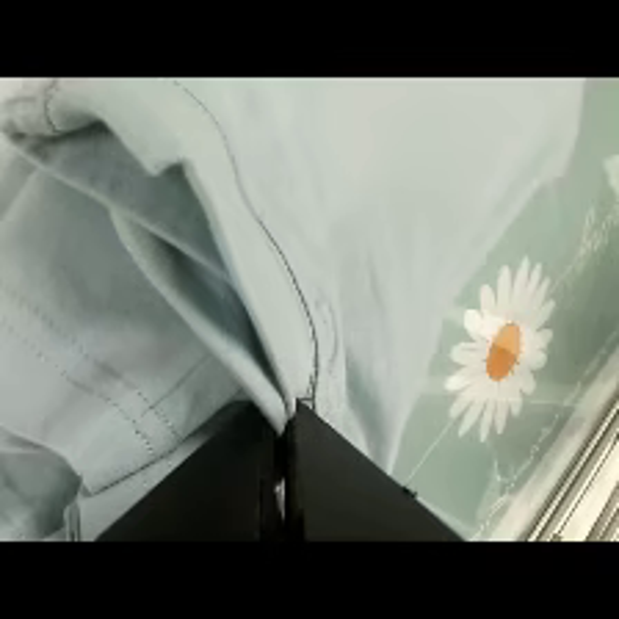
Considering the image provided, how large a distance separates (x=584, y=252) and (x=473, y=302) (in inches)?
5.14

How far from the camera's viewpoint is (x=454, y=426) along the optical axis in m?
0.408

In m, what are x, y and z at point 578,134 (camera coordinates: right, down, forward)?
(0.180, -0.116, 0.411)

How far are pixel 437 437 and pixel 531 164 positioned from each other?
0.558 feet

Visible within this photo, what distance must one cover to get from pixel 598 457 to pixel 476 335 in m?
0.247

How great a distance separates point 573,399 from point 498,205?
0.719ft

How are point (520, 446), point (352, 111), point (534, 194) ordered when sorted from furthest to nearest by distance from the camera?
point (520, 446), point (534, 194), point (352, 111)

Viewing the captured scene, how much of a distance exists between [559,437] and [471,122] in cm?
29.3

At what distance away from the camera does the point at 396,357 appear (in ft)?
1.135

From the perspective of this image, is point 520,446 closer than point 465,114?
No

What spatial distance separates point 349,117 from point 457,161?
0.275 feet

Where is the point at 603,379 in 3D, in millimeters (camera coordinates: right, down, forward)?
(261, 50, 550)

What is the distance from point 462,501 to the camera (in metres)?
0.442

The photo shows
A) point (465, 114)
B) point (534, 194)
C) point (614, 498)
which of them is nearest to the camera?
point (465, 114)

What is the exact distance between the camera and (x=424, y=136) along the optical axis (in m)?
0.317

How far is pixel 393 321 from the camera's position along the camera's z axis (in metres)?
0.339

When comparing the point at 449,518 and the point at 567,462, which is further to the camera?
the point at 567,462

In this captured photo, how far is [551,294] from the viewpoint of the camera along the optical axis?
1.460ft

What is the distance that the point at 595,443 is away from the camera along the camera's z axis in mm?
566

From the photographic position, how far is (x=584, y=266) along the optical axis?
1.532ft

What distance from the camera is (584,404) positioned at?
0.537 meters

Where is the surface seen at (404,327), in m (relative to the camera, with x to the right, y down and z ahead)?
(0.061, 0.004, 0.347)

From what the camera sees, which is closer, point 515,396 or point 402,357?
point 402,357
